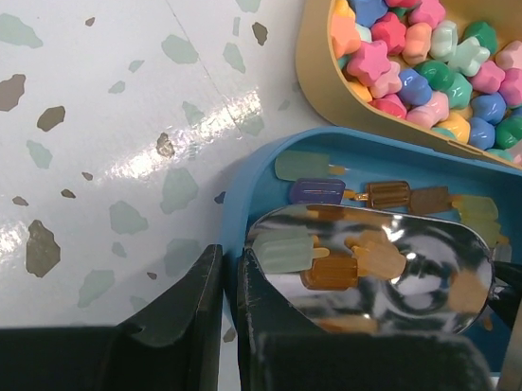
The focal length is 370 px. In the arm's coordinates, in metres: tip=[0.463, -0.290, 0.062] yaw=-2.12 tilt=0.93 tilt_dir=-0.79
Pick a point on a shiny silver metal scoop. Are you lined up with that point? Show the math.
Shiny silver metal scoop: pixel (444, 252)
Where the gripper would land if lowered vertically: (231, 254)
Gap right in the picture ≈ 0.103 m
Gap up in the picture ≈ -0.002 m
Picture right, in the arm's axes = (cos(yaw), sin(yaw)) = (cos(-2.12), sin(-2.12)) = (-0.522, -0.853)
Picture up, in the arm's axes = (-sin(yaw), cos(yaw)) = (0.853, -0.522)
Move = gap right · picture right + gap up · picture up = 0.103 · (-0.522, -0.853) + (-0.002) · (0.853, -0.522) = (-0.055, -0.087) m
New position = tip + move = (0.463, -0.290) + (-0.055, -0.087) = (0.408, -0.377) m
Distance to move = √((-0.055)² + (-0.087)²) = 0.103 m
Lined up (within 0.02 m)? 0.103 ≥ 0.02, so no
